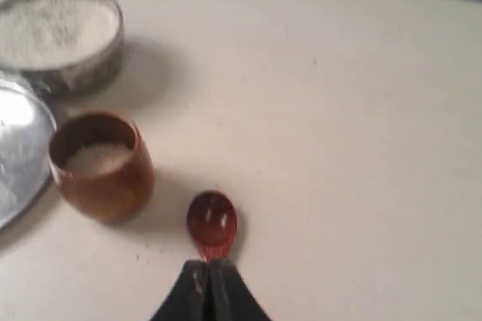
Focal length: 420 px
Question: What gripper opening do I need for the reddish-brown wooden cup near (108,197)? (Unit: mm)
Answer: 71 millimetres

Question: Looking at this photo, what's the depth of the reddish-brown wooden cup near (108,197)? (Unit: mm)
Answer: 309 millimetres

